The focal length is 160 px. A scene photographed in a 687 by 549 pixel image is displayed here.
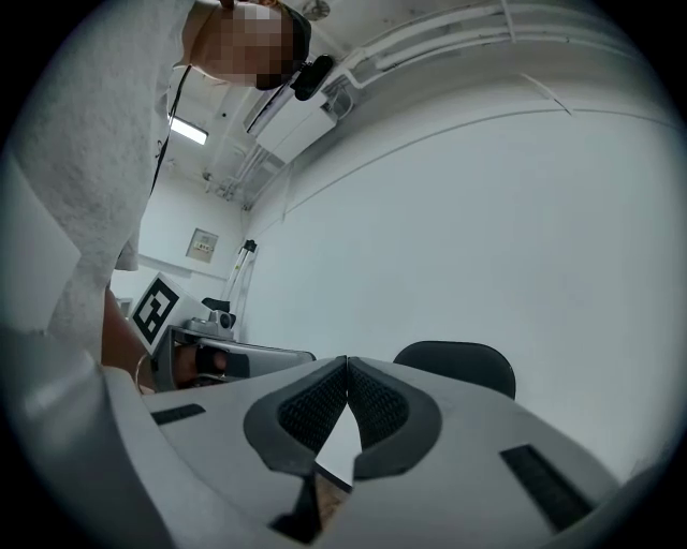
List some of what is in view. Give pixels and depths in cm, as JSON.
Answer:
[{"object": "backrest", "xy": [457, 364], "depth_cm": 42.3}]

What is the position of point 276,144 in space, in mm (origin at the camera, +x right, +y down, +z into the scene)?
(-725, -1372, 1355)

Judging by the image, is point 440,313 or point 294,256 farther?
point 294,256

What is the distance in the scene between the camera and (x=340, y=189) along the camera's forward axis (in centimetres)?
111.7

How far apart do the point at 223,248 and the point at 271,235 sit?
1.482 metres

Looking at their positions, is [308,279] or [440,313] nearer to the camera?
[440,313]

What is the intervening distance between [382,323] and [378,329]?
3.4 centimetres

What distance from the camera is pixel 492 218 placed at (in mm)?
468

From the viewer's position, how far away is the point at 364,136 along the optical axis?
1.142m

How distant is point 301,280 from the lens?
1.113 meters

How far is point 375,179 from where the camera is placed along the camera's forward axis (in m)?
0.914

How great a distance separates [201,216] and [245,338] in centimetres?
223.1

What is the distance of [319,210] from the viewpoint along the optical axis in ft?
3.977

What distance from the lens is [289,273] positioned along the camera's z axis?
1.244 metres

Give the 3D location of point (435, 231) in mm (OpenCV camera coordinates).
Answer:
(374, -181, 612)

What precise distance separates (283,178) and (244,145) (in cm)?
70.7

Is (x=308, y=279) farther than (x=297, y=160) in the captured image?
No

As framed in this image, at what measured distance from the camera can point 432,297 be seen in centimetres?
55.9
